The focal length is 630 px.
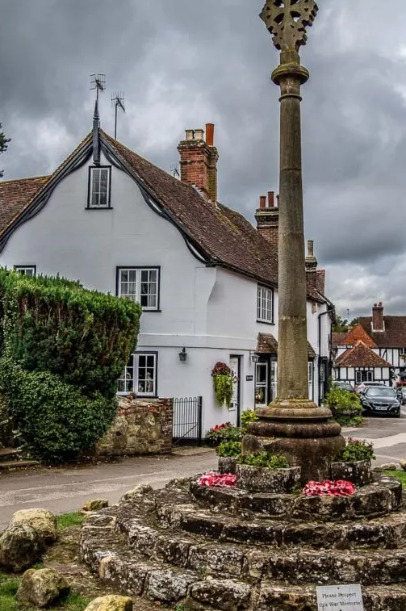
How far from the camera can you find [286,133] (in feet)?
27.2

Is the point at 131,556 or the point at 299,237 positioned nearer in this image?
the point at 131,556

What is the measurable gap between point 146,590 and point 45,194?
17.5 meters

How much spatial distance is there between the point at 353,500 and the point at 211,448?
12687mm

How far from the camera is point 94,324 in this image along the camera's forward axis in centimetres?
1491

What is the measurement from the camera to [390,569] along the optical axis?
558cm

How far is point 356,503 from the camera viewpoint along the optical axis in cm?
649

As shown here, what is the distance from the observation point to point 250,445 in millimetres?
7490

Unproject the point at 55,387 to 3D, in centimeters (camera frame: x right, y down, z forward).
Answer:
(-344, 190, 1453)

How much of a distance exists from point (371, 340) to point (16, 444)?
65.0 m

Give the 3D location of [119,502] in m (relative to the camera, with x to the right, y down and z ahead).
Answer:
(-1.10, 2.61, 8.23)

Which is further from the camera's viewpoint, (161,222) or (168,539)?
(161,222)

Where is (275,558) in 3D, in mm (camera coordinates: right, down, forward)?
(652, 2275, 5577)

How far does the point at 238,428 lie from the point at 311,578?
46.4 ft

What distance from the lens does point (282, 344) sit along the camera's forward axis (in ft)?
26.0

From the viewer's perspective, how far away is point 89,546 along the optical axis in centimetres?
665

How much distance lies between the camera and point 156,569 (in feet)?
19.0

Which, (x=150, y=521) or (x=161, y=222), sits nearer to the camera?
(x=150, y=521)

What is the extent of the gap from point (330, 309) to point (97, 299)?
22539mm

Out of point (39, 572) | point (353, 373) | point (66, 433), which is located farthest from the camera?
point (353, 373)

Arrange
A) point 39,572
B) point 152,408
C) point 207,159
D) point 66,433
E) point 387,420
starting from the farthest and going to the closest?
point 387,420 → point 207,159 → point 152,408 → point 66,433 → point 39,572

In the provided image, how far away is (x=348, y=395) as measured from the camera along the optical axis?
1118 inches

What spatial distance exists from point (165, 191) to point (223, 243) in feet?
8.78
